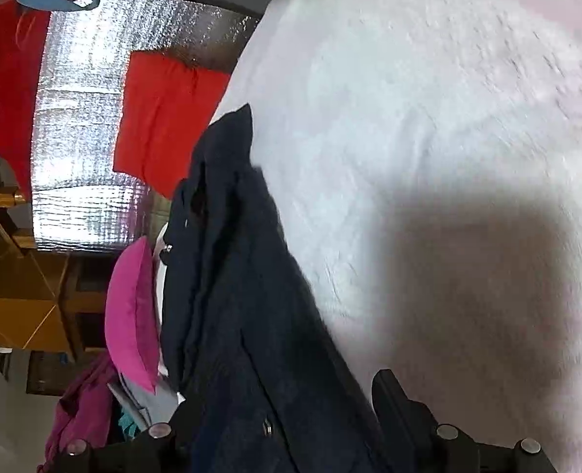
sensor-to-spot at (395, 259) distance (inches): 6.0
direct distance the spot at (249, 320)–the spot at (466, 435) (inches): 7.9
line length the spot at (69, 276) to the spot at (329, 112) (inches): 50.2
